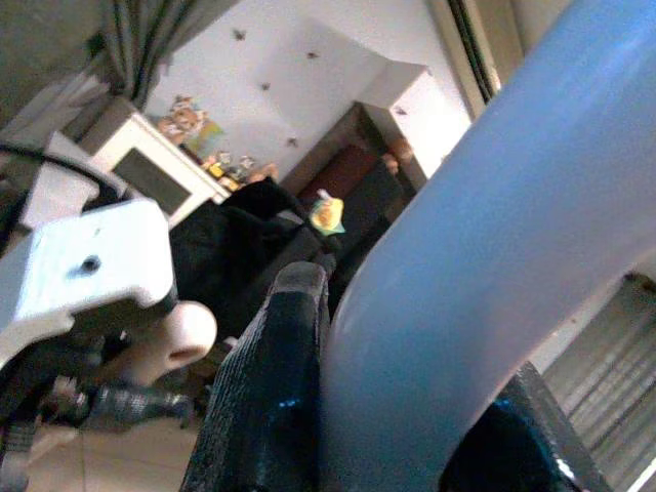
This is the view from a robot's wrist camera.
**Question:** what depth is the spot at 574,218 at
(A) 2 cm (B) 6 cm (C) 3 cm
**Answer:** (B) 6 cm

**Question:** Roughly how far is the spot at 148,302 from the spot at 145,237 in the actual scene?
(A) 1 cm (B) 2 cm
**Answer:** (B) 2 cm

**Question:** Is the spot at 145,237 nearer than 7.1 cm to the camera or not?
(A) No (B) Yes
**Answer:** (A) No

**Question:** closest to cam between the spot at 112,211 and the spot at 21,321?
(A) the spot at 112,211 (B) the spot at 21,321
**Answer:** (B) the spot at 21,321

